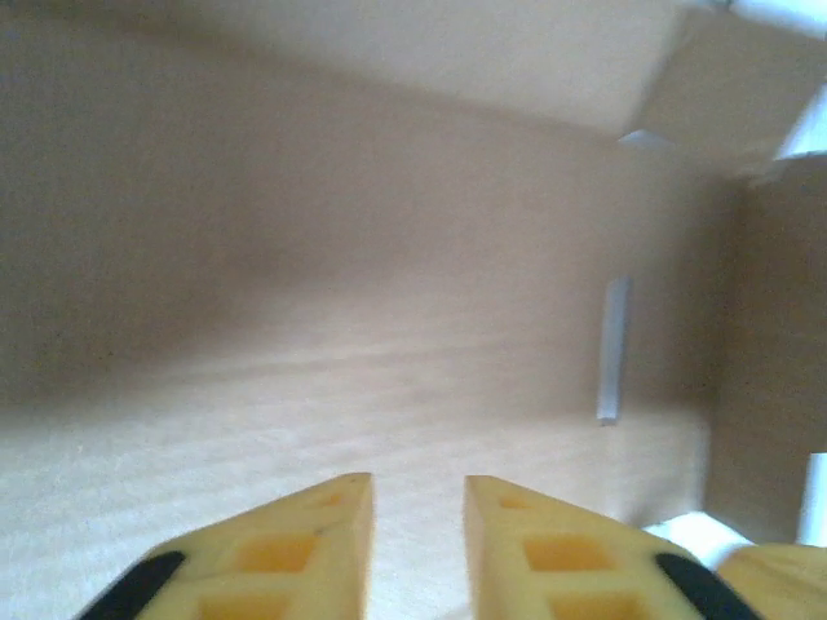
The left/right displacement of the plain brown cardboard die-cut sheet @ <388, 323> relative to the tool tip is 0.8 cm to the left.
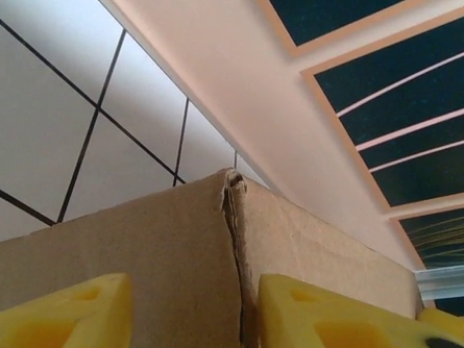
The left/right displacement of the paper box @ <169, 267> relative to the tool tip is 0.6 cm to the left.
